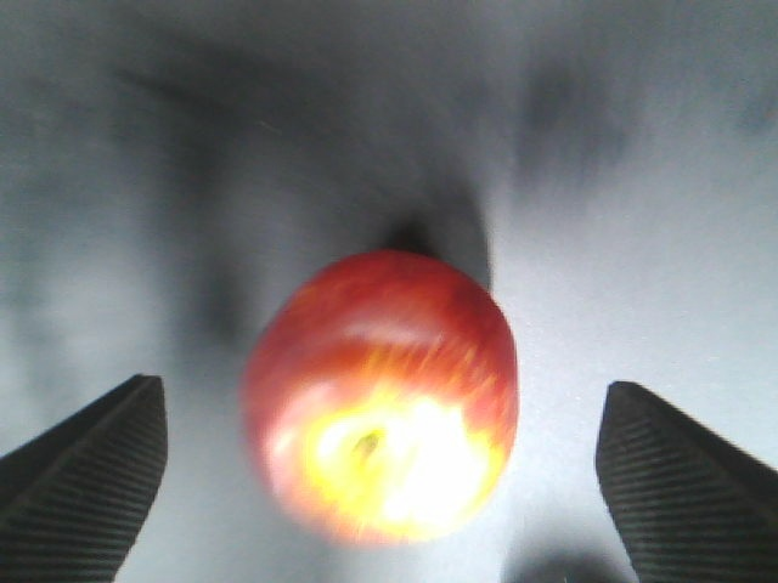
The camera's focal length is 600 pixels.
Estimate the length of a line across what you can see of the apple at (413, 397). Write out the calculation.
Real span: about 7.5 cm
Edges: (242, 397), (517, 397)
Apparent span = 517 - 242 = 275 px
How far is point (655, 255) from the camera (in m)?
0.215
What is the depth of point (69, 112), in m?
0.220
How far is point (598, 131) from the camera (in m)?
0.207
